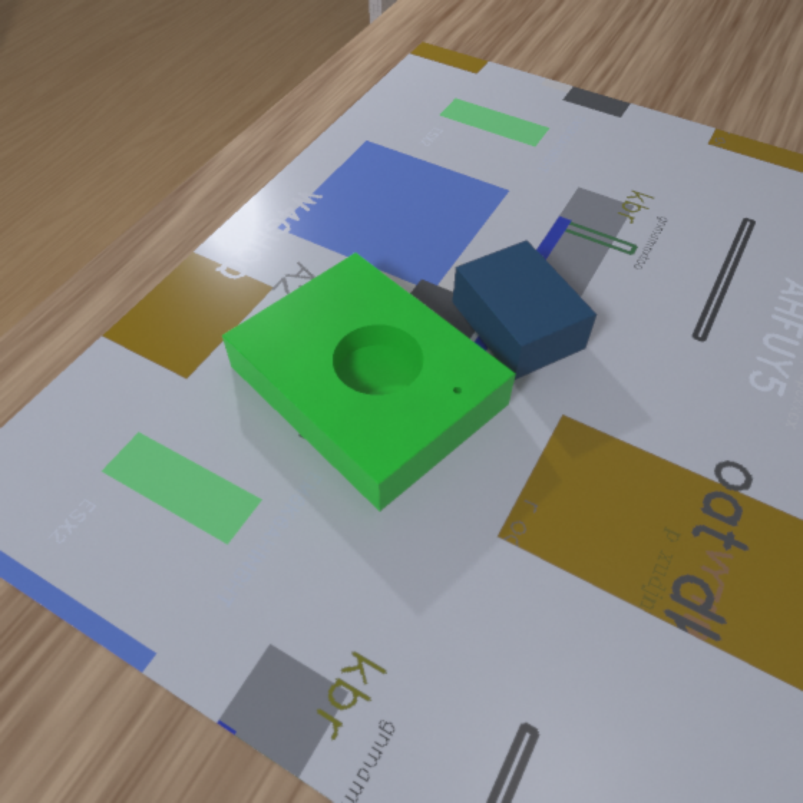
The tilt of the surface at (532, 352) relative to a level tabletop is 90 degrees.
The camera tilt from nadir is 36 degrees.
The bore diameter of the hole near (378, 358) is 0.05 m.
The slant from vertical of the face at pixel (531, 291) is 90 degrees.
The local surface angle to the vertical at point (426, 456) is 1 degree.
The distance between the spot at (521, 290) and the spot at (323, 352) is 0.11 m.
